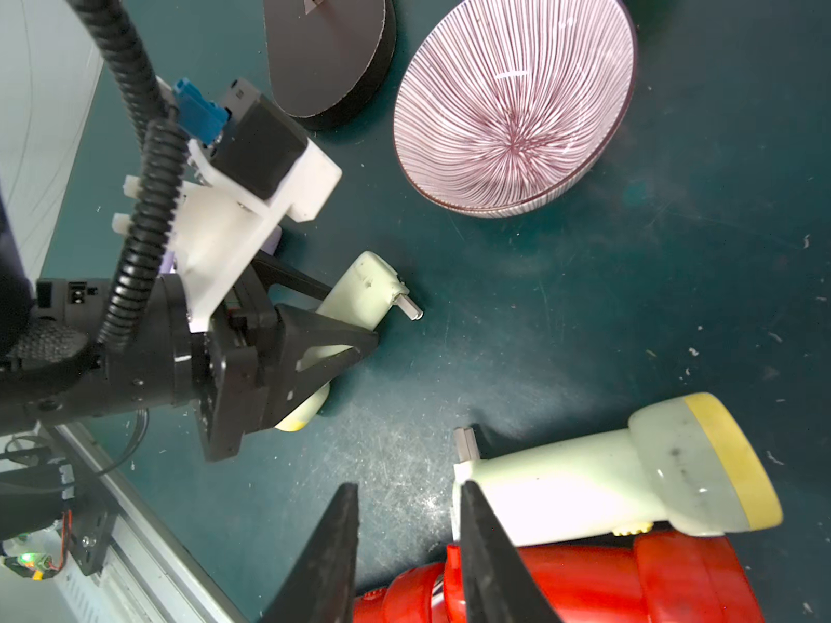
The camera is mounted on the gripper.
Which is closest to the gripper fingers — the striped bowl at pixel column 512, row 102 or the pale green flashlight at pixel column 366, row 288? Answer in JSON. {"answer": "pale green flashlight"}
How far am I from the plug at pixel column 410, row 309, measured at the fingertips in inches? Roughly is fine. Answer in JSON. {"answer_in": 6}
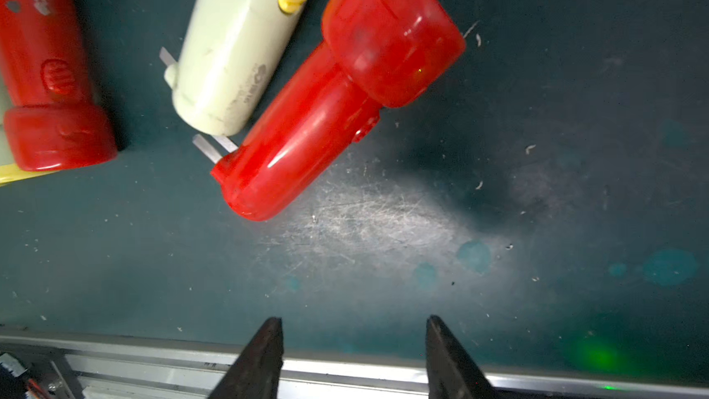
Which is closest to the gripper fingers — the red flashlight at pixel column 328, row 104 or the cream flashlight at pixel column 235, row 41? Answer in JSON. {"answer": "red flashlight"}
